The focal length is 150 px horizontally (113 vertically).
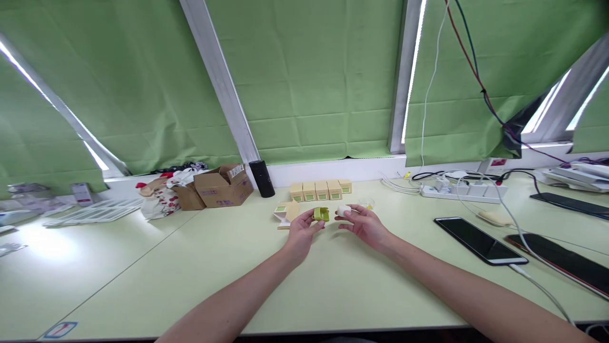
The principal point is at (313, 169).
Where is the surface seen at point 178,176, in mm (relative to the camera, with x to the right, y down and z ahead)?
(-589, 40, 665)

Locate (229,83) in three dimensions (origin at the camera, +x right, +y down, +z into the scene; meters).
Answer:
(-0.345, -0.475, 0.628)

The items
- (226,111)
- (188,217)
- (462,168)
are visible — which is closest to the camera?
(188,217)

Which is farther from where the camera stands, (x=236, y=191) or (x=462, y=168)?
(x=462, y=168)

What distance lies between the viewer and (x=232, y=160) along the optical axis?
855 millimetres

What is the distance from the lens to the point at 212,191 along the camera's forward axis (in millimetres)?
617

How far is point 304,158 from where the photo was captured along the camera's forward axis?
2.771ft

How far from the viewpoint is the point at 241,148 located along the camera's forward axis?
76.4 centimetres

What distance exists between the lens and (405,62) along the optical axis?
592 millimetres

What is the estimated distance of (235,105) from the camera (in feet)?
2.21

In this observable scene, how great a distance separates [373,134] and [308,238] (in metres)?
0.71

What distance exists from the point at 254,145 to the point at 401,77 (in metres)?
0.76

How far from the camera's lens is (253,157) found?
788 millimetres

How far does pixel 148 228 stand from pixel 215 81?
800mm

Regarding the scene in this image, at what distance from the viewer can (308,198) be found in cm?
63.5

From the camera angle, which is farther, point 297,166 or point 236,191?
point 297,166

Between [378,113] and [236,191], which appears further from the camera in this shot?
[378,113]

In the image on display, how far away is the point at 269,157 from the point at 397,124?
68.9cm

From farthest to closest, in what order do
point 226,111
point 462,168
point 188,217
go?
1. point 462,168
2. point 226,111
3. point 188,217

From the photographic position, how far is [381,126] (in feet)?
2.52

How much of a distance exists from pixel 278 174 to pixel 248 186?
0.538 ft

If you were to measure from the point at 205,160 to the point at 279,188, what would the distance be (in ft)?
1.61

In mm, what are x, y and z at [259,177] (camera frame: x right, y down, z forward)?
(-231, 45, 661)
